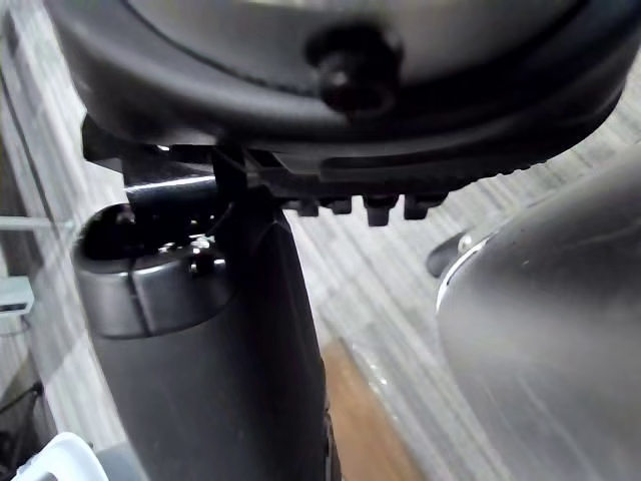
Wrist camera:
Q: Of point (446, 144) and point (528, 178), which has the smaller depth?
A: I'd say point (446, 144).
Q: please estimate depth for point (96, 137)
Give it in centimetres.
A: I'd say 6.2 cm.
Q: Quick one: depth of point (355, 370), in centimetres?
A: Around 72.0 cm.
Q: Estimate depth: point (409, 453). Give it in centimetres.
A: That's 70.9 cm.
Q: Could you check if point (424, 299) is closer to the camera than 150 cm?
A: yes
Q: How far is point (421, 286) from where the picture was taken, in centimetres?
A: The depth is 64.8 cm.
